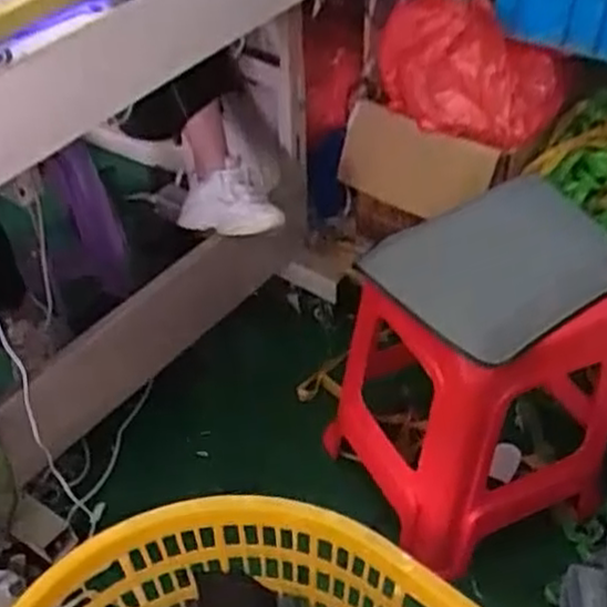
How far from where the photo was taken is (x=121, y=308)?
144.7 cm

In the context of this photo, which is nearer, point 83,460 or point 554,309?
point 554,309

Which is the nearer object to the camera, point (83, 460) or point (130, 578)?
point (130, 578)

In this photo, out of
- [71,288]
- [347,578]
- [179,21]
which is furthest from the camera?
[71,288]

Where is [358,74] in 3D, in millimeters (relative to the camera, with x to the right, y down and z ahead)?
(112, -450, 1770)

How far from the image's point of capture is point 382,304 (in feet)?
4.222

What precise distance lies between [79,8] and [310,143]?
690 mm

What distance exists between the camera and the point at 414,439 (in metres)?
1.569

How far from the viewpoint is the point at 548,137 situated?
1569mm

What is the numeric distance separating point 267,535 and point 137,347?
2.817 feet

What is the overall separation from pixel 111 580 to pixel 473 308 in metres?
0.695

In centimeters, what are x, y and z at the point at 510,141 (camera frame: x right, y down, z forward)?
(37.1, -27.5, 151.7)

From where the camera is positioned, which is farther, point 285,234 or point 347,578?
point 285,234

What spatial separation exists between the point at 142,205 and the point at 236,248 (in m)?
0.930

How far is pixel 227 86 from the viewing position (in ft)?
5.553

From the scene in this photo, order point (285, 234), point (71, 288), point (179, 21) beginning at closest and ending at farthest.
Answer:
point (179, 21), point (285, 234), point (71, 288)

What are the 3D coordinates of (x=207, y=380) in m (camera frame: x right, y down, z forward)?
(-0.218, 0.182, 1.776)

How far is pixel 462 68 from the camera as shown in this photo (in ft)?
5.048

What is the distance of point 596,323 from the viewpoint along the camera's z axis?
110.1cm

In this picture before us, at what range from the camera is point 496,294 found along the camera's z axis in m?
1.221

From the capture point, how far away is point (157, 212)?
240.7 cm

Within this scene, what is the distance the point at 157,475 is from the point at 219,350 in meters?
0.348

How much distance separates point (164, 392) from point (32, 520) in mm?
470
